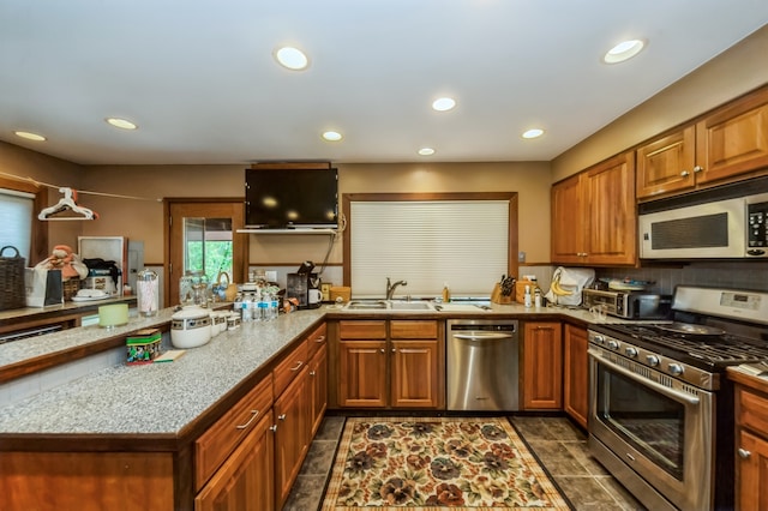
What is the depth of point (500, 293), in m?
3.137
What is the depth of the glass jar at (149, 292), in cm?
177.7
